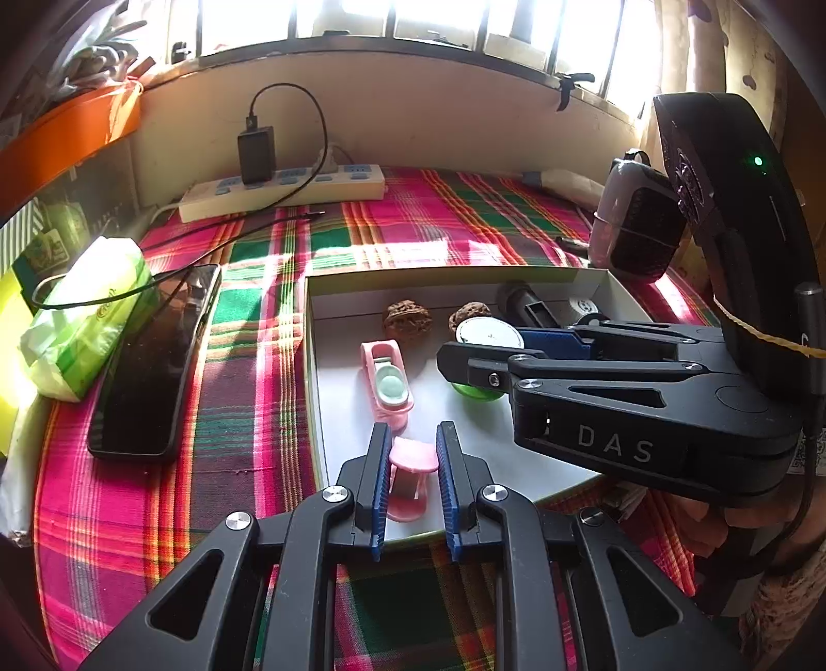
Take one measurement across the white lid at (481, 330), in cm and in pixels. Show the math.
Physical size ≈ 3.2 cm
Edge pixels: (457, 328), (520, 334)
Apparent size = √((520 - 457)² + (334 - 328)²) = 63 px
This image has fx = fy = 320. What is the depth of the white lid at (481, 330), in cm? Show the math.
Depth = focal length · physical size / apparent size = 320 · 3.2 / 63 = 16.3 cm
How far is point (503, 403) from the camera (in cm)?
17.1
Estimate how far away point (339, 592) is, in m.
0.10
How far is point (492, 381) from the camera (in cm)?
11.8
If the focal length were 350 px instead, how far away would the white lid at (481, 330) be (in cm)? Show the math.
Depth = focal length · physical size / apparent size = 350 · 3.2 / 63 = 17.8 cm
